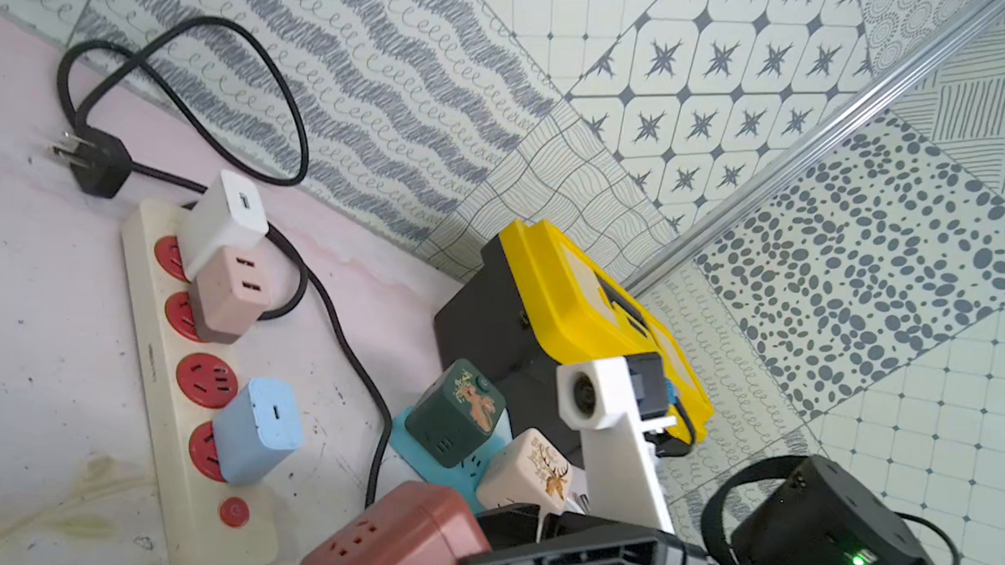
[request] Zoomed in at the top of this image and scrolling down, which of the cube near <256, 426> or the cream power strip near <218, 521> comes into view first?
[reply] The cube.
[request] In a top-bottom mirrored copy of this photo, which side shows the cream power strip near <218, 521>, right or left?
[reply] Left.
